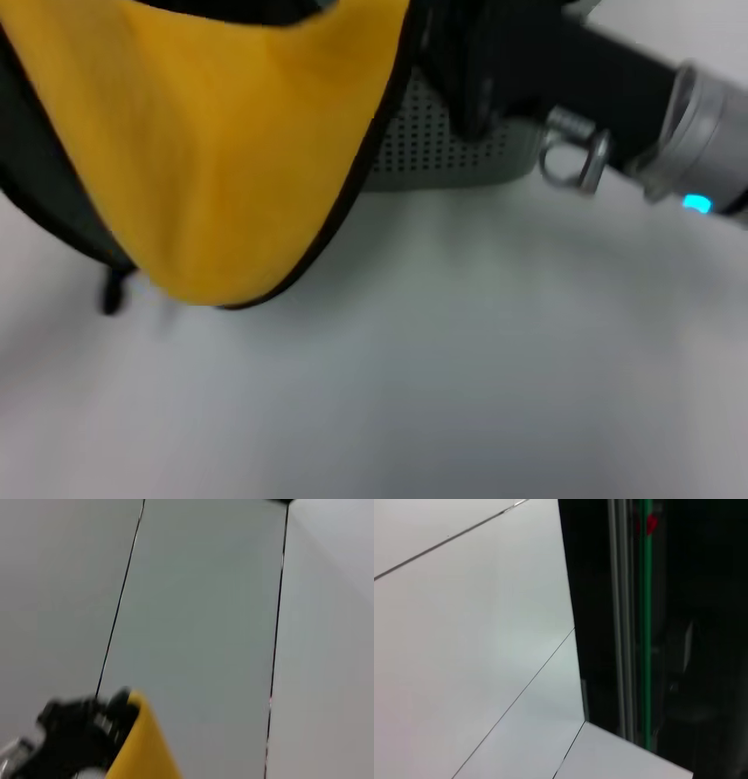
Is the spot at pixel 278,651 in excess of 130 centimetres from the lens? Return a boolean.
False

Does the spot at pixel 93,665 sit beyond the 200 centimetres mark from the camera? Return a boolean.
False

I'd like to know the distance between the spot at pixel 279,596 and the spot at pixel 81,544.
50.4 centimetres.

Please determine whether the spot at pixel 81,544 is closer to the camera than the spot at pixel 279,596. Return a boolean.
True

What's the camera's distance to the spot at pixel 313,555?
84.6 centimetres.

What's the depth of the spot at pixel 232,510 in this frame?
95.8 centimetres.

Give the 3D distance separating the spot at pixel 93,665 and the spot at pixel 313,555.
56.4 centimetres.

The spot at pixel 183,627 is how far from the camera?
82.6 centimetres.

